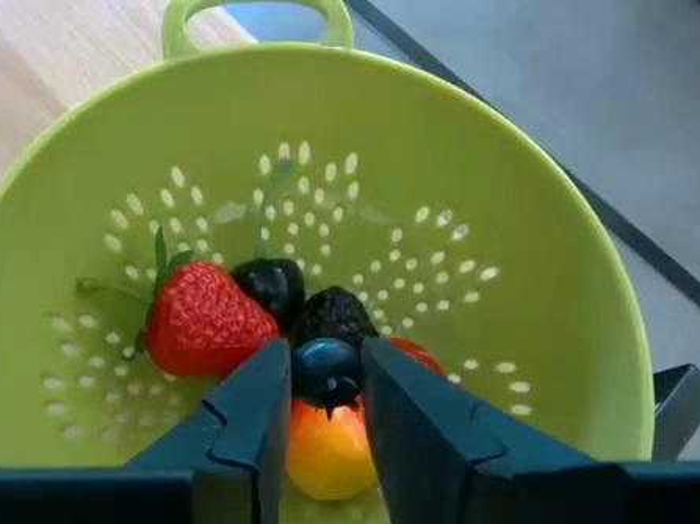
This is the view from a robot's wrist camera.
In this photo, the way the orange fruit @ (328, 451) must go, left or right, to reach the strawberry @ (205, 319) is left.
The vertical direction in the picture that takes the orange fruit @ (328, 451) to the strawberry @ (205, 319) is up.
